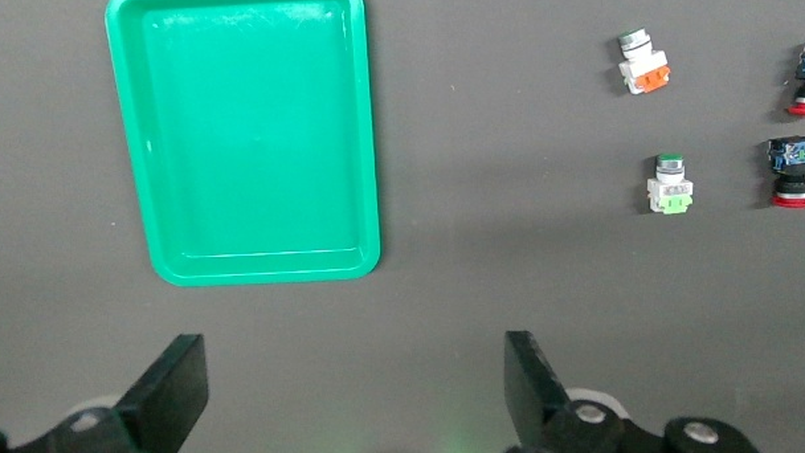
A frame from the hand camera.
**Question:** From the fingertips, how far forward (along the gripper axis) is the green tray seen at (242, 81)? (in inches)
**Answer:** 15.9 inches

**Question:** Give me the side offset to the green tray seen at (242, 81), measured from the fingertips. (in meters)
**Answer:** Left by 0.149 meters

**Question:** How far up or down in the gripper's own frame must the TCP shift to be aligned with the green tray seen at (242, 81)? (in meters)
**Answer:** Up by 0.126 meters

